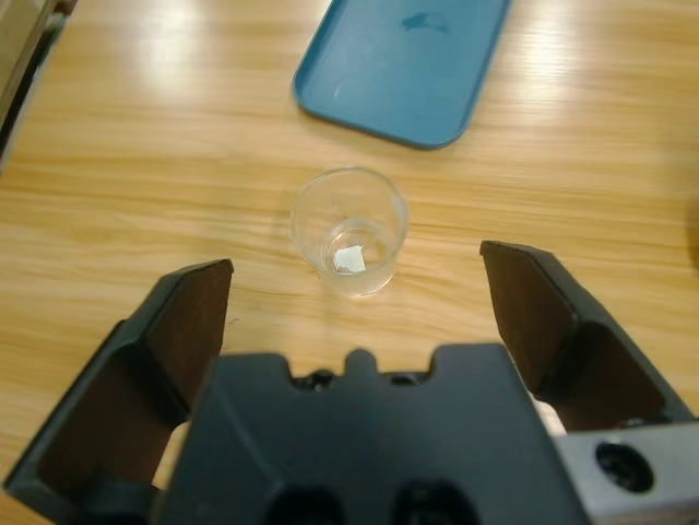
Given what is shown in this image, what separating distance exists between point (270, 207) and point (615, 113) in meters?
0.327

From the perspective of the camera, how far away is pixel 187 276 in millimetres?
93

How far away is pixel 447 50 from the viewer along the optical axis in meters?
0.315

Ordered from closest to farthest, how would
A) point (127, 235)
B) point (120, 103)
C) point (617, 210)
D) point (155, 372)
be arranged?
point (155, 372)
point (617, 210)
point (127, 235)
point (120, 103)

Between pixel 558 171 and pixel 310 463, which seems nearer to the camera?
pixel 310 463

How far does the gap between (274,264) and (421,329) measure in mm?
138

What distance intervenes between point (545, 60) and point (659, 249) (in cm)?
20.3

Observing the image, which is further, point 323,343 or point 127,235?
point 127,235

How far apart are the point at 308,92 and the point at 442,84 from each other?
13.0 cm

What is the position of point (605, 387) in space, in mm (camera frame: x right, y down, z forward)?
(56, 23, 72)

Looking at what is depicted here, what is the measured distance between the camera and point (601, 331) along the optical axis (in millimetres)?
73

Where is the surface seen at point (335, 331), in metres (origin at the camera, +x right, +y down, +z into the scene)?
(-0.017, 0.040, 0.268)

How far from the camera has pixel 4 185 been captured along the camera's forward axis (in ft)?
1.085

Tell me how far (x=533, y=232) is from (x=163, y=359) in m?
0.282

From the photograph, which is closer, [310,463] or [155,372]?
[310,463]

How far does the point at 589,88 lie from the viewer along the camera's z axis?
29.8 cm

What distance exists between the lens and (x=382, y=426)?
48 millimetres

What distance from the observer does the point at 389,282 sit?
274mm

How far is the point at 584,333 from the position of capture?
75 mm

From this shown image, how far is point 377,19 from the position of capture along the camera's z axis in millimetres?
332

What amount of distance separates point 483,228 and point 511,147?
83mm

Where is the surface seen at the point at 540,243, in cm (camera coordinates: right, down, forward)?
(15.3, -3.4, 27.0)

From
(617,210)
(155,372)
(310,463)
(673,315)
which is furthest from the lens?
(617,210)
